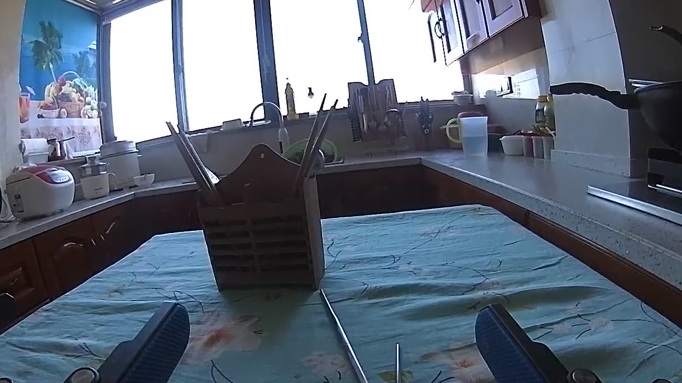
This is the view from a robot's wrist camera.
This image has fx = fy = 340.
Query: is the wooden slatted utensil holder thinner than 3.3 in across
Result: no
Query: Given the wooden slatted utensil holder and the chopstick at (352,357), return the one farther from the camera.
Result: the wooden slatted utensil holder
